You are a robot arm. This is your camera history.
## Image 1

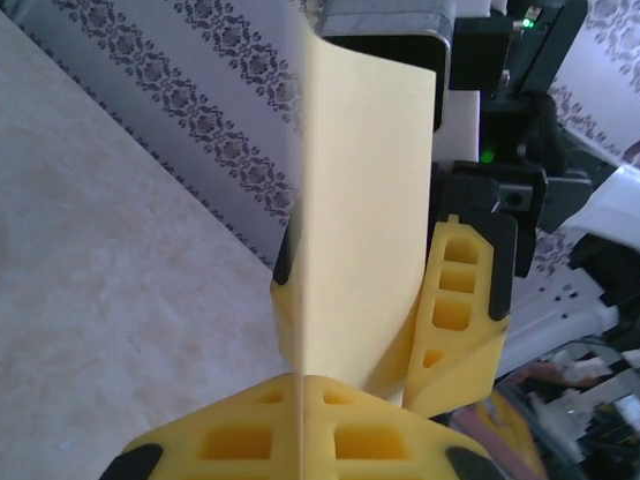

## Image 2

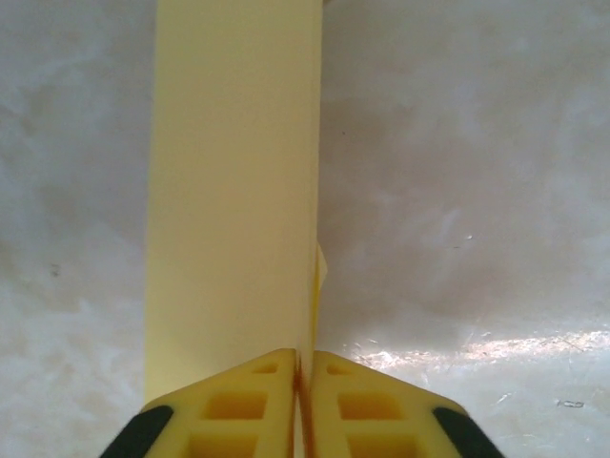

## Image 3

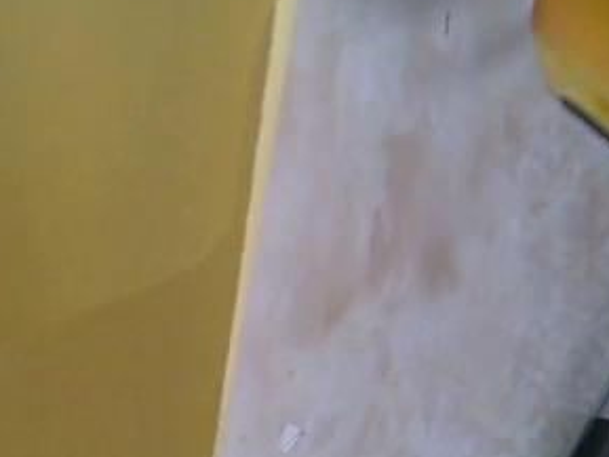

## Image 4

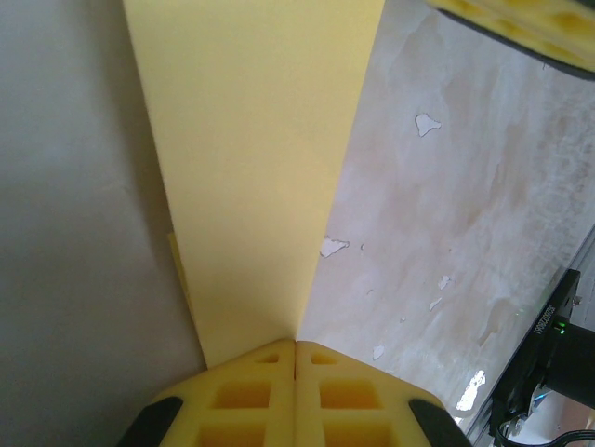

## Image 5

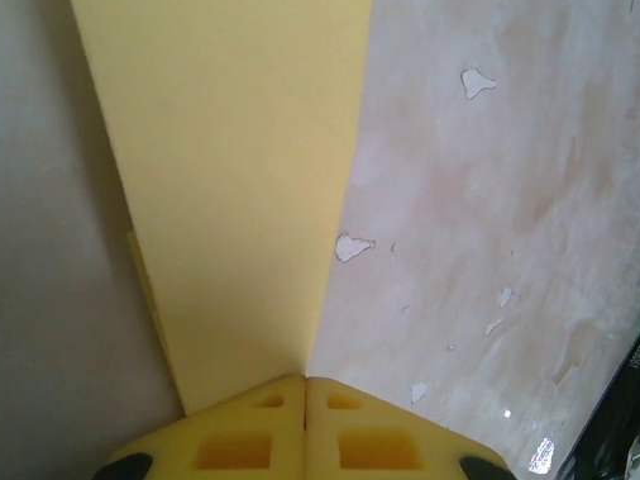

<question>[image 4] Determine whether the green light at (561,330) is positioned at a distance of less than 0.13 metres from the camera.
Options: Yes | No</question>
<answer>No</answer>
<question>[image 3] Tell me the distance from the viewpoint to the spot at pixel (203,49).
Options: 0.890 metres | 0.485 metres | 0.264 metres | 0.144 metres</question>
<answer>0.144 metres</answer>
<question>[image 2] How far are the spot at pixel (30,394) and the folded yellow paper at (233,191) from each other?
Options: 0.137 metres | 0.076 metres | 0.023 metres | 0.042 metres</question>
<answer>0.137 metres</answer>
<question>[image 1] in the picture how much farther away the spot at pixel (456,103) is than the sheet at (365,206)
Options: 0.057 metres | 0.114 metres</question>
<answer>0.057 metres</answer>
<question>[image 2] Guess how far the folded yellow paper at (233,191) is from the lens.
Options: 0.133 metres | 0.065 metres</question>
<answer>0.133 metres</answer>
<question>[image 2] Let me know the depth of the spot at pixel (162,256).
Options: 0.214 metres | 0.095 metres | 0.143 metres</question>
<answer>0.143 metres</answer>
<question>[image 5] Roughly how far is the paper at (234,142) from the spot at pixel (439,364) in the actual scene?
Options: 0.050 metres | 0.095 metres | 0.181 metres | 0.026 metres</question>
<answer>0.095 metres</answer>
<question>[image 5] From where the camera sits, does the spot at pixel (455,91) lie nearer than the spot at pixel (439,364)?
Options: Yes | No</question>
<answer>Yes</answer>
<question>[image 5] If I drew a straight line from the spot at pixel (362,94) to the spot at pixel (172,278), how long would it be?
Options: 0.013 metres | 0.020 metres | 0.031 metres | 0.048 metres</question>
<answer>0.048 metres</answer>
